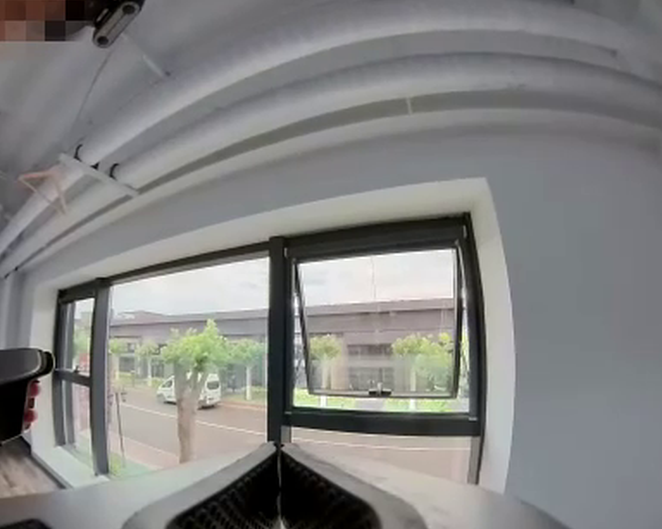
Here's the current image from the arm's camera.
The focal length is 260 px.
The camera is separated from pixel (447, 171) by ninety centimetres.
Pixel (80, 354) and pixel (199, 417) are one hundred fifty centimetres apart.
The image puts pixel (478, 233) at a depth of one hundred two centimetres.
The distance from the camera to pixel (199, 417) comes out to one hundred nineteen centimetres.
With pixel (428, 180) set to zero depth, pixel (316, 267) sits at thirty-eight centimetres.
